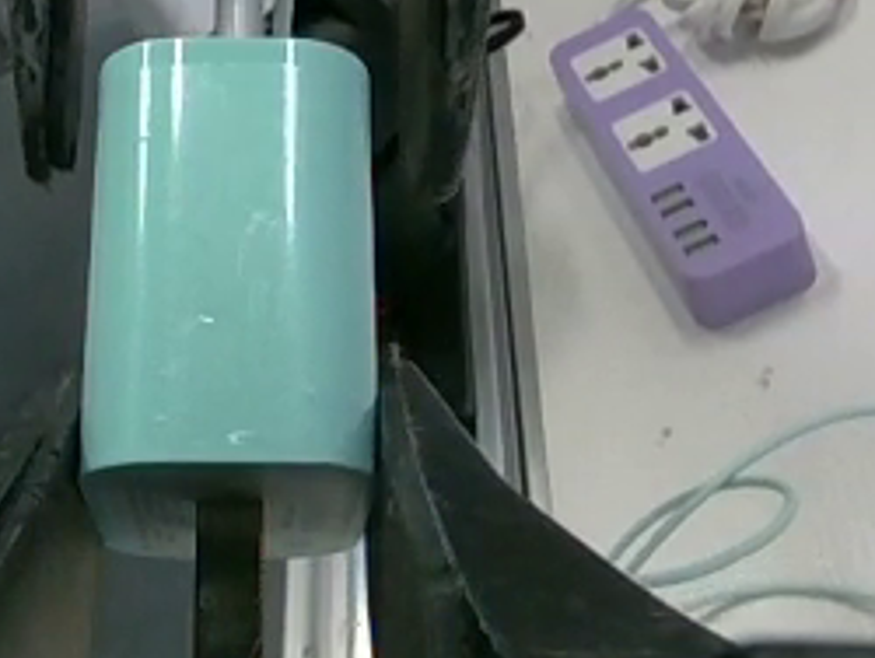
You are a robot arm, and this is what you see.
Question: Which is safer from a crop that removes the top part of the photo, the metal prong at (239, 589) or the power strip at (715, 218)?
A) the metal prong
B) the power strip
Answer: A) the metal prong

Question: Which direction, as seen by the camera, would carry the metal prong at (239, 589) toward the power strip at (715, 218) rather than away from it: left or right?
A) right
B) left
Answer: A) right

Question: If a sheet were pulled sideways across the picture so it covered the metal prong at (239, 589) before the power strip at (715, 218), which side would it come from, right or left?
A) left
B) right
Answer: A) left

Question: With image rows numbered from the top starting at zero, is the row number of the power strip at (715, 218) smaller than that of the metal prong at (239, 589)?
A) no
B) yes
Answer: B) yes

Question: First claim: the metal prong at (239, 589) is not nearer the camera than the power strip at (715, 218). Second claim: the power strip at (715, 218) is not nearer the camera than the metal prong at (239, 589). Which is mistaken, the second claim or the first claim?
A) the first claim
B) the second claim
Answer: A) the first claim

